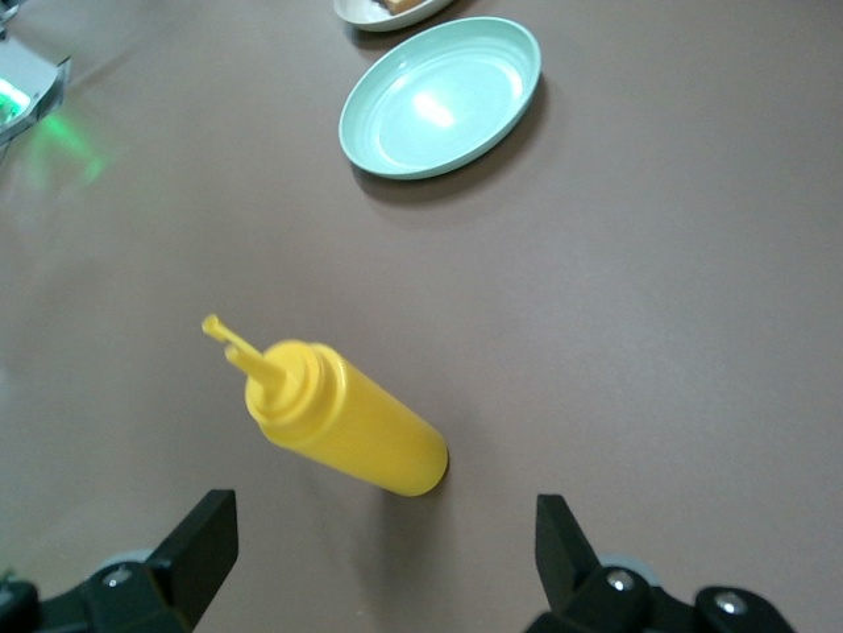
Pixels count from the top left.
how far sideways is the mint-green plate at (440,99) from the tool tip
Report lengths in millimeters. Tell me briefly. Something like 30 millimetres to the right.
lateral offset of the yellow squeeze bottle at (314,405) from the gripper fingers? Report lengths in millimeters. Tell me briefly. Estimate: 33 millimetres to the left.
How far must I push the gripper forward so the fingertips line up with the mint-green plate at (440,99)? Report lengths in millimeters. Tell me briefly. Still 354 millimetres.
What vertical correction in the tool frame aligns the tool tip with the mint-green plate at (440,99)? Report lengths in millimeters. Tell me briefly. Target offset 231 millimetres up.
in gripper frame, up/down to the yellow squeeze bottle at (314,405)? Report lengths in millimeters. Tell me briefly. Estimate: 20 millimetres up.
